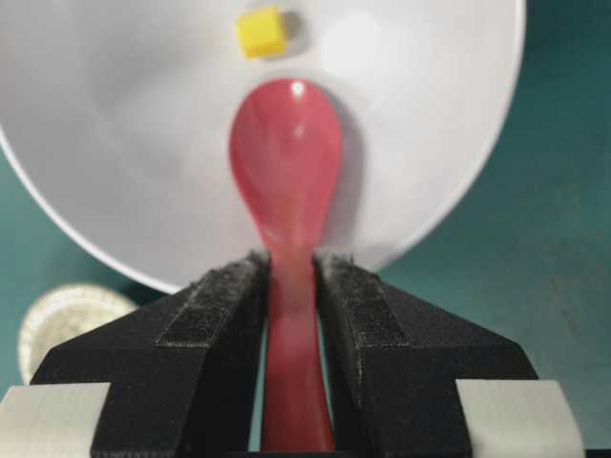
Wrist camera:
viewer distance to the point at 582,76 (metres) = 0.211
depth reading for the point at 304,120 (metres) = 0.204
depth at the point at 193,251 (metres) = 0.195
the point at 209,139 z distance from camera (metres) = 0.222
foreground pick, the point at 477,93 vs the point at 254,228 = point at 477,93
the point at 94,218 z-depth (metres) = 0.193
